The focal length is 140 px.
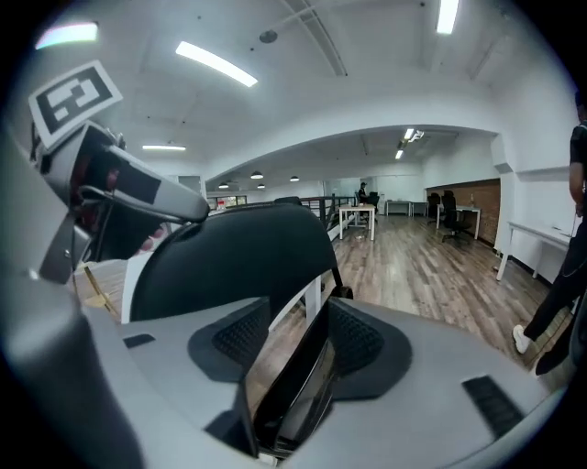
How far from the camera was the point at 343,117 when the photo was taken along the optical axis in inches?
81.67

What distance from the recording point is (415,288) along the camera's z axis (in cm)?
116.8

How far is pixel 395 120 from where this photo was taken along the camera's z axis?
162.4 centimetres

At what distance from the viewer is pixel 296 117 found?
2536 millimetres

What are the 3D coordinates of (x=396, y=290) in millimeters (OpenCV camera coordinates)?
(1090, 634, 1214)

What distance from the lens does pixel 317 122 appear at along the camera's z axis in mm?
2343

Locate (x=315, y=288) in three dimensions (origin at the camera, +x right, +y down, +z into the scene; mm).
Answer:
(87, 226, 526)

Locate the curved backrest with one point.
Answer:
[234,261]

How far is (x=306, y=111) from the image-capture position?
7.816 feet

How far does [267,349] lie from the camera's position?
31.64 inches

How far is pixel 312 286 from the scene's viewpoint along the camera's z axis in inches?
20.97
